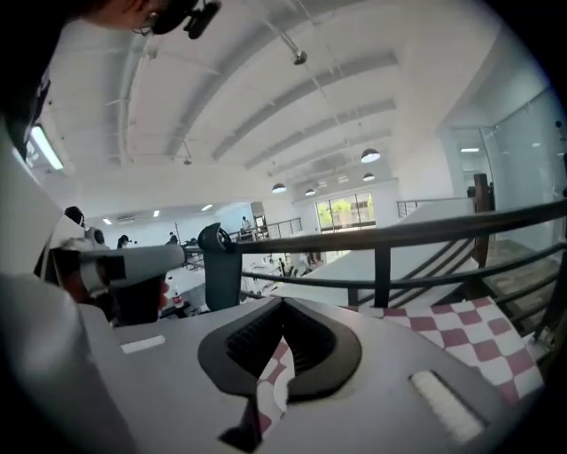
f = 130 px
Q: Which is closer to the camera if you compare the railing near (381,240) and the spot at pixel (219,194)?
A: The railing near (381,240) is closer to the camera.
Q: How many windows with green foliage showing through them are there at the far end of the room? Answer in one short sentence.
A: There is one window area with greenery showing through it.
Q: Which would the camera see as farther away: the spot at pixel (388,208) or the spot at pixel (275,129)?
A: The spot at pixel (388,208) is further.
Q: How far is the spot at pixel (218,264) to the railing near (381,240)? Roughly is fine.
A: ~82 centimetres
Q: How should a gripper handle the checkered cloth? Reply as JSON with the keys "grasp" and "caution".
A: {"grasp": "pinch a loose edge or fold of the cloth and lift gently", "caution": "keep the cloth from snagging on the railing"}
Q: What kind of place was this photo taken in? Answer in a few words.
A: A bright, open indoor workspace with a high white ceiling
